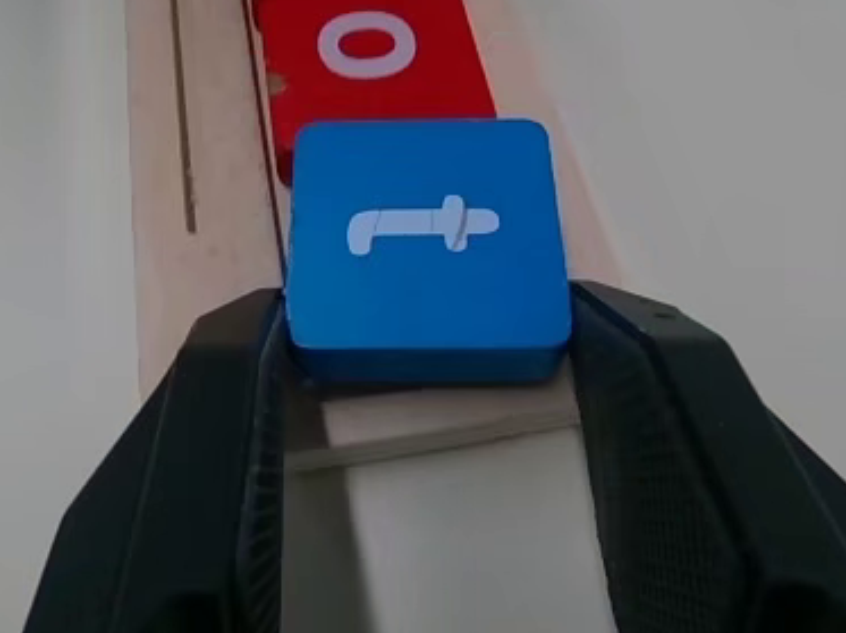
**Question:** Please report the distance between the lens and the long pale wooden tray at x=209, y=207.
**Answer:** ~12.4 centimeters

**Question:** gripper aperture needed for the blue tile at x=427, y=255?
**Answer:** ~2.9 centimeters

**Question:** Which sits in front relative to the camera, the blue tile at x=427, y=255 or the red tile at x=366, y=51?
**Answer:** the blue tile

